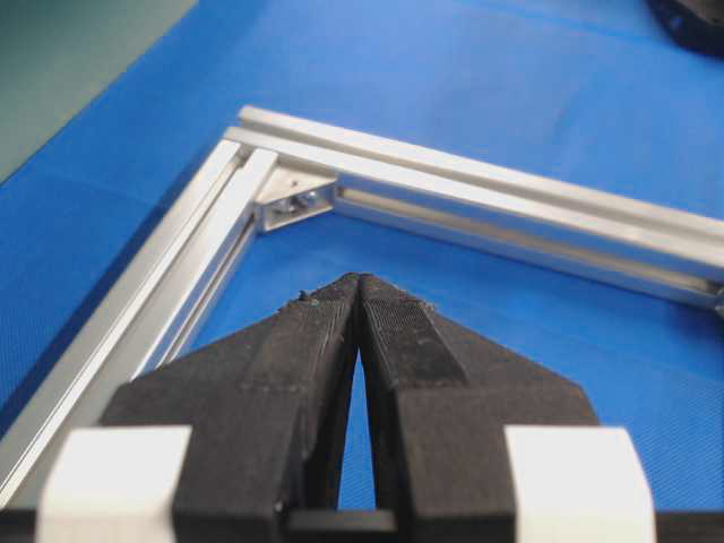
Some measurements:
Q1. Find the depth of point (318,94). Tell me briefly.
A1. 41.1 cm, roughly.

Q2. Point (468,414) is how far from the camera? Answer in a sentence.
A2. Point (468,414) sits about 7.5 cm away.

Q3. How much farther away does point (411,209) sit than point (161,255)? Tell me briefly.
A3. Around 5.5 cm deeper.

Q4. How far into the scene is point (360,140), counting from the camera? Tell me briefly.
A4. Roughly 33.9 cm.

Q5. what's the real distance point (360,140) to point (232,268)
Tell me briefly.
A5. Somewhere around 8.7 cm.

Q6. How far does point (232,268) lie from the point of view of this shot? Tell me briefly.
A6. Roughly 30.7 cm from the viewpoint.

